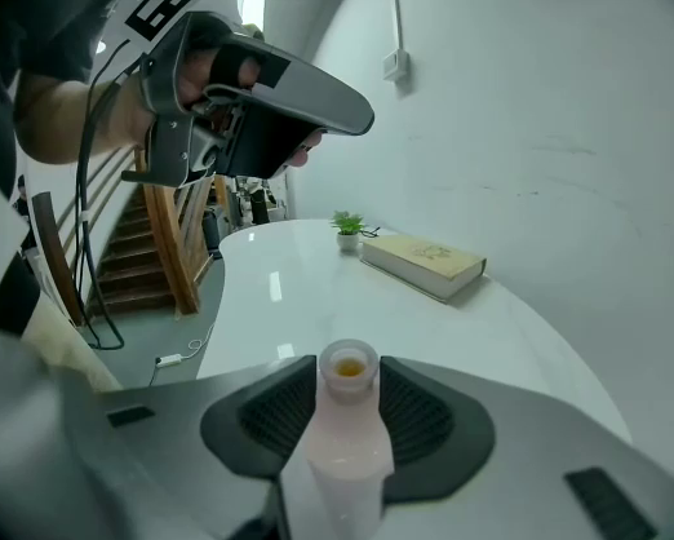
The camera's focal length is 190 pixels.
The surface at (280, 299) lies at roughly 320 mm from the camera.
The surface at (508, 167) lies at roughly 271 mm from the camera.
The surface at (293, 79) lies at roughly 73 mm from the camera.
The surface at (275, 97) lies at roughly 78 mm from the camera.
The surface at (226, 225) lies at roughly 2875 mm from the camera.
